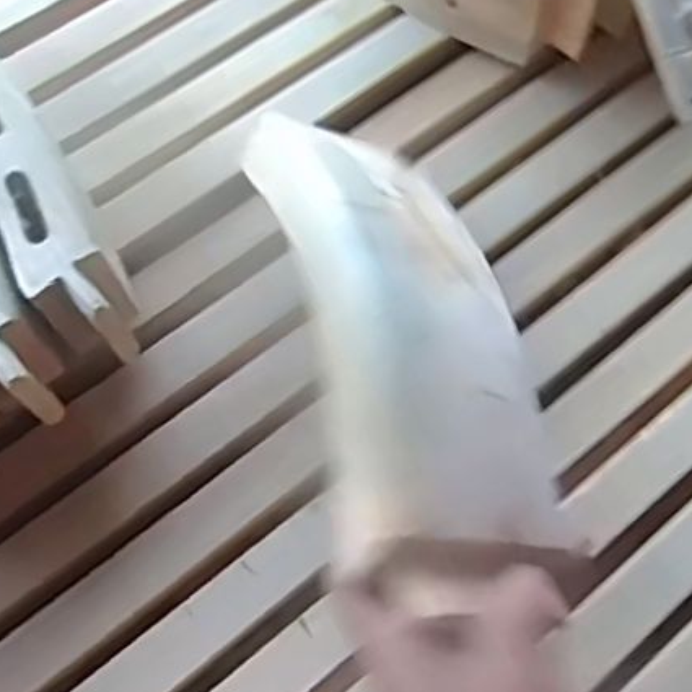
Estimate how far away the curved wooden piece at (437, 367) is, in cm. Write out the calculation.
Endpoints: (351, 136), (460, 617)
True size ≈ 24.0 cm
Size in pixels = √((460 - 351)² + (617 - 136)²) = 493 px
Focal length ≈ 940 px
Depth = focal length × true size / size in pixels = 940 × 24.0 / 493 = 45.8 cm
